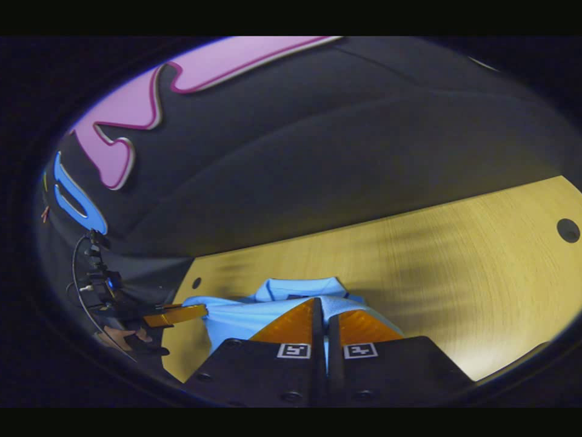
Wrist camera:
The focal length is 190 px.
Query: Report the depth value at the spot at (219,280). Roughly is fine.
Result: Roughly 469 mm.
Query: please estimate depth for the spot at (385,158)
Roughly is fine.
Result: Roughly 196 mm.
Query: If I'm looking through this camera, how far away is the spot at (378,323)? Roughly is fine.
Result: Roughly 84 mm.
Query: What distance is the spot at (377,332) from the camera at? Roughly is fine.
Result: Roughly 74 mm.
